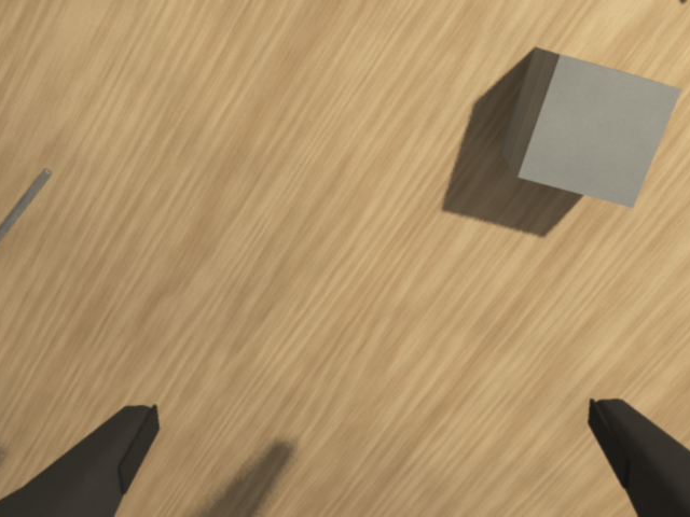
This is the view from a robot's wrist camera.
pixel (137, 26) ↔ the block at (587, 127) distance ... 15.0 cm
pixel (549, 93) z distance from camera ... 20.6 cm
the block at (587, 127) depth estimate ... 20.8 cm
